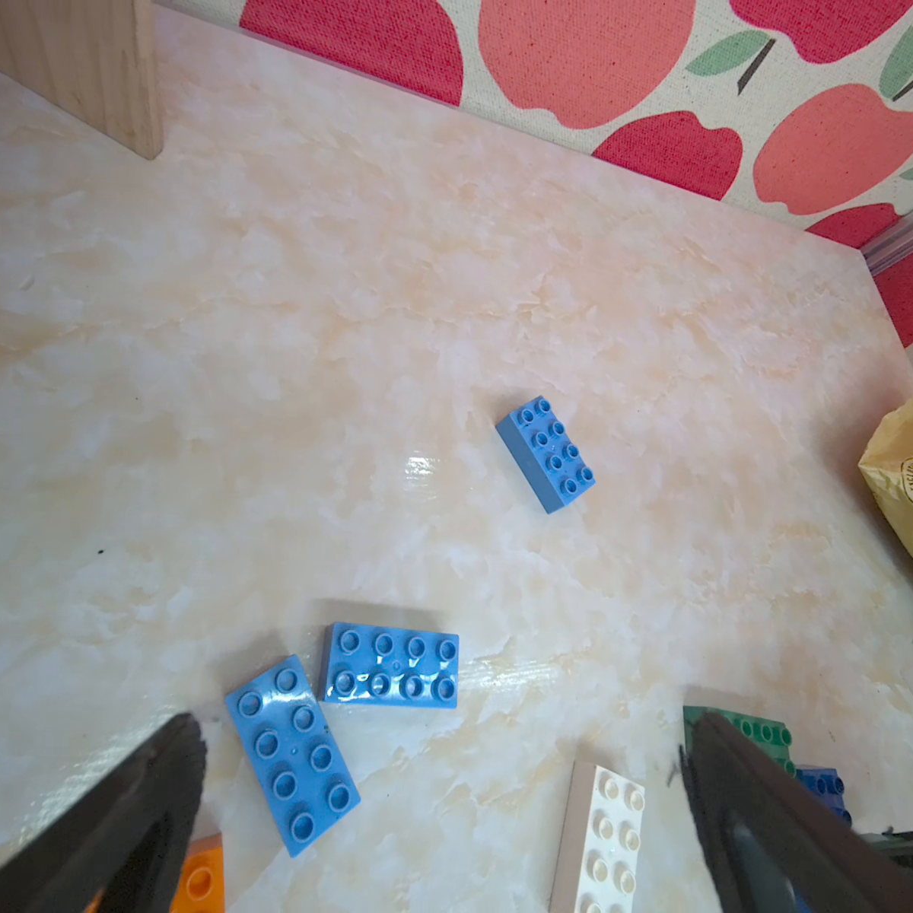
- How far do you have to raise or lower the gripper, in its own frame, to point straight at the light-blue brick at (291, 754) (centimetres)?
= 11.3 down
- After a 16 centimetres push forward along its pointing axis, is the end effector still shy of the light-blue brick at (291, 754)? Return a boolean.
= False
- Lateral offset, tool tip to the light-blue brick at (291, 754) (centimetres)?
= 6.6 to the left
